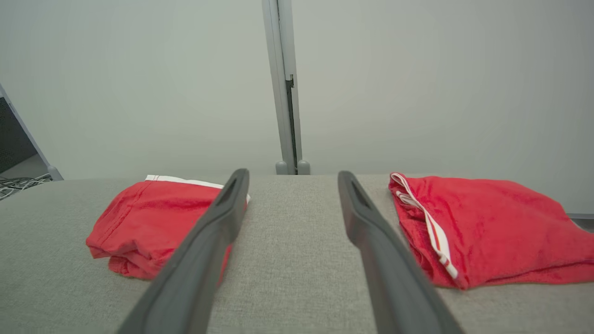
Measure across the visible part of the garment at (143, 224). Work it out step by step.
True size ≈ 13.4 cm
Endpoints: (110, 269), (179, 178)
Size in the image = sqrt((179 - 110)^2 + (269 - 178)^2) = 114 px
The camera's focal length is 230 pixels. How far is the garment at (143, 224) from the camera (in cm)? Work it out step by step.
Depth = focal length * true size / size in the image = 230 * 13.4 / 114 = 27.0 cm
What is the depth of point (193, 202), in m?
0.290
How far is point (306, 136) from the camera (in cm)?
67.3
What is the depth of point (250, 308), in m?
0.208
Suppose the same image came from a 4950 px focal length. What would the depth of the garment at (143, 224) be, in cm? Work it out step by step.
Depth = focal length * true size / size in the image = 4950 * 13.4 / 114 = 581.8 cm
